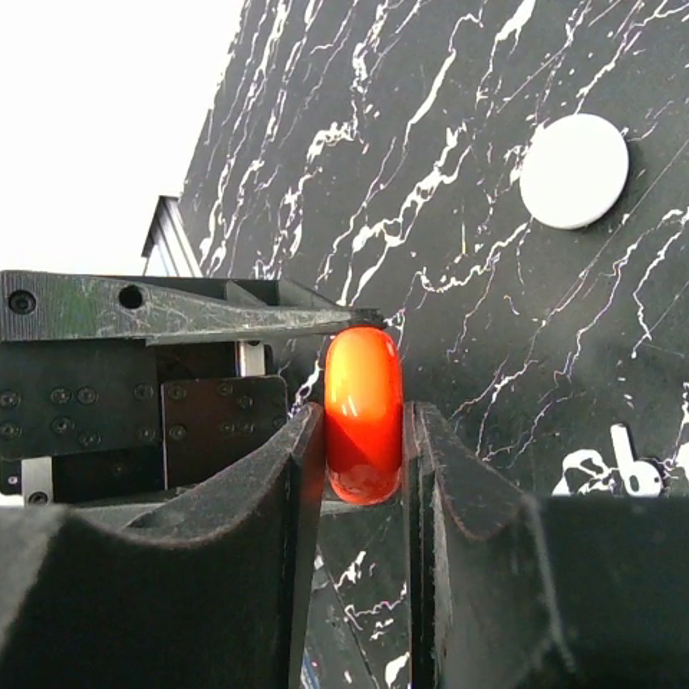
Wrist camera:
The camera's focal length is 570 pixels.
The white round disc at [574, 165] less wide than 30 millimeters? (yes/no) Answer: No
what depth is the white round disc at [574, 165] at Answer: About 246 millimeters
